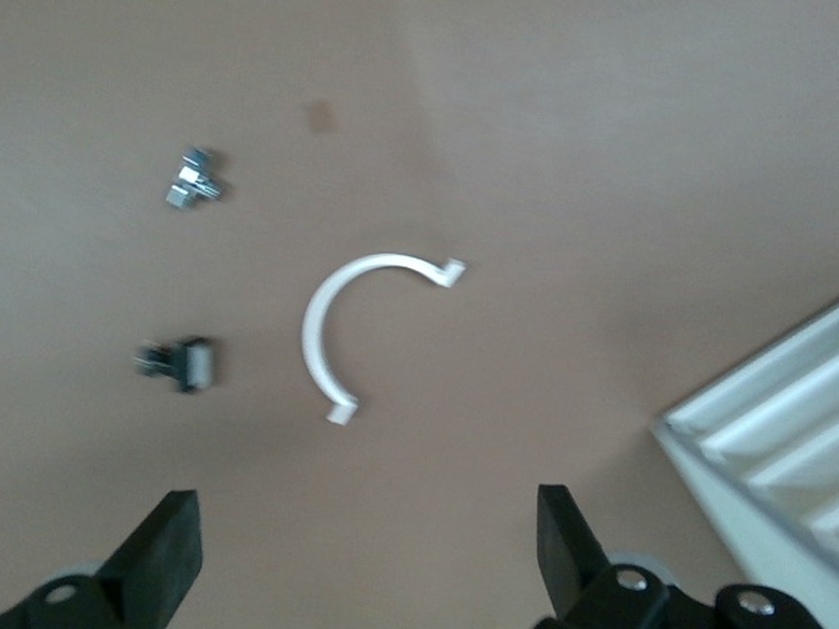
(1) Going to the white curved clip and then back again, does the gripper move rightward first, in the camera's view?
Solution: yes
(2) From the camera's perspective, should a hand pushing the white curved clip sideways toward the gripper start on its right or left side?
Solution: right
